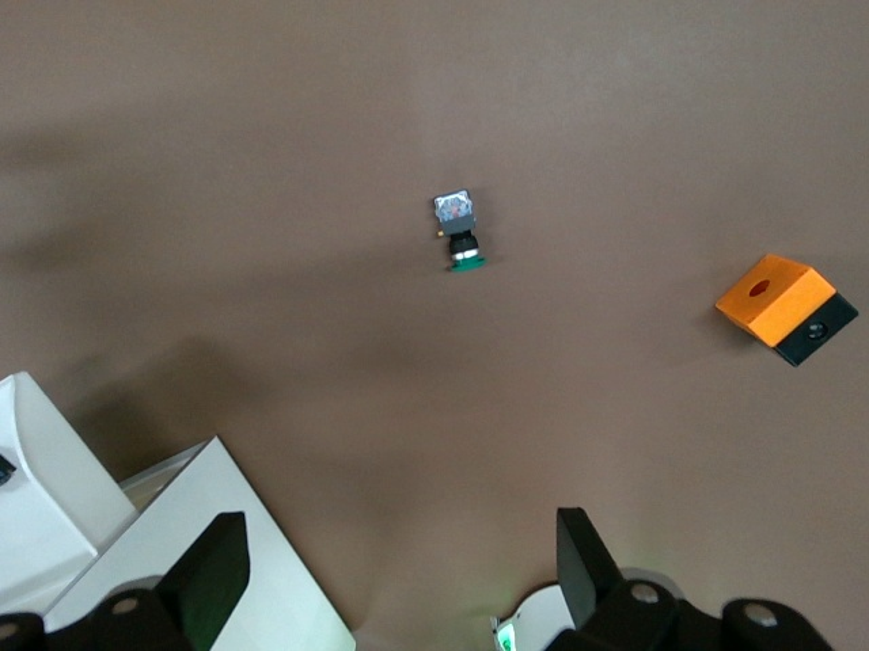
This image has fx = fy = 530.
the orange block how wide 7 cm
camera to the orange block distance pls 47 cm
